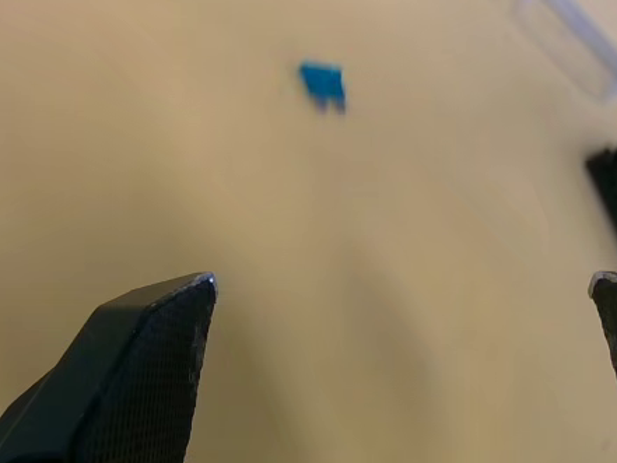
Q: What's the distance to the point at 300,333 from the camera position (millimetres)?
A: About 159 millimetres
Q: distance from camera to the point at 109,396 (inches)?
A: About 2.5 inches
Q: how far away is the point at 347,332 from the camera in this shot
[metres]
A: About 0.169 metres
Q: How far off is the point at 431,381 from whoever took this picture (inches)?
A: About 6.9 inches
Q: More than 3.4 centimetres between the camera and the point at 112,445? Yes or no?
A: Yes
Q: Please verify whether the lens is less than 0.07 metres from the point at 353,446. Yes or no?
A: No
